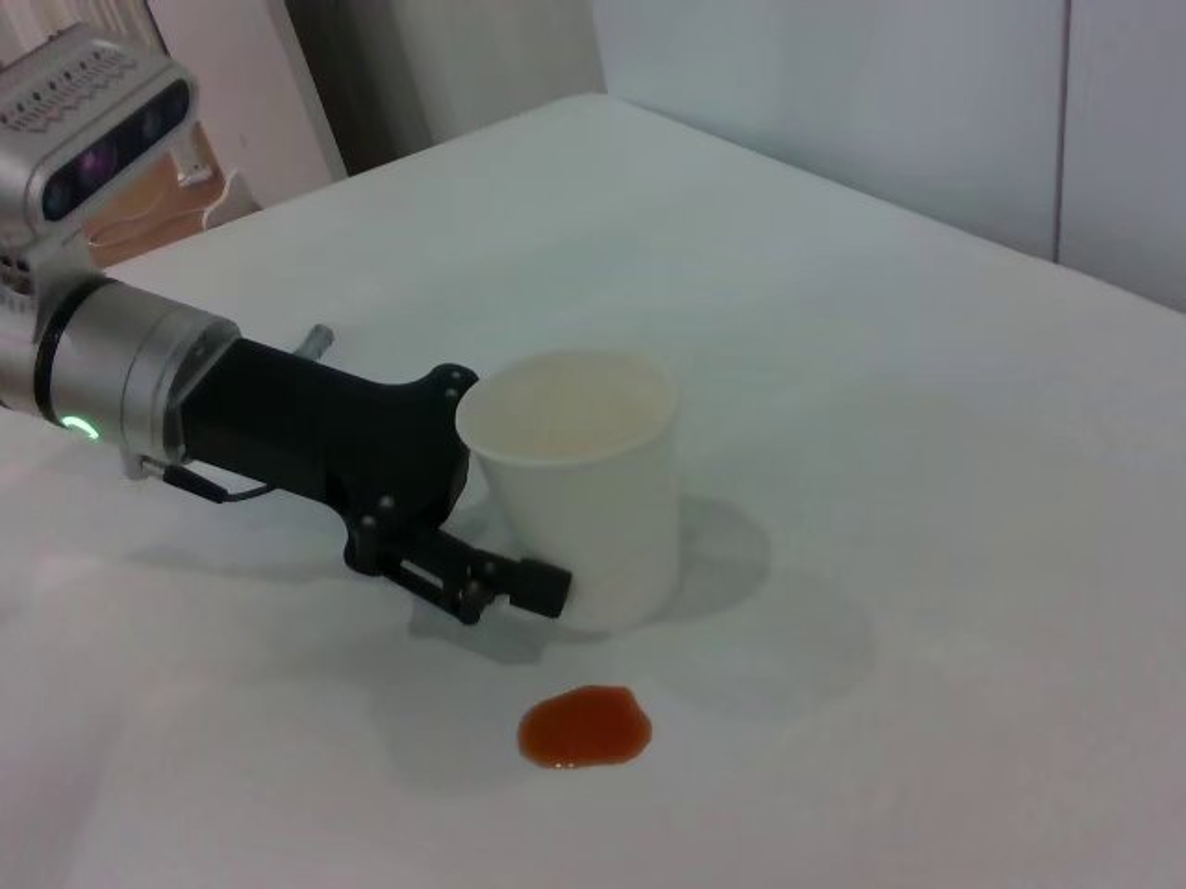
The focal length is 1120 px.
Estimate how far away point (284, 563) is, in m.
0.463
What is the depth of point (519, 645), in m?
0.402
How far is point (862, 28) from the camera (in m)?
0.602
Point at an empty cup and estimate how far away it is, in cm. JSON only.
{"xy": [573, 475], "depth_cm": 34.8}
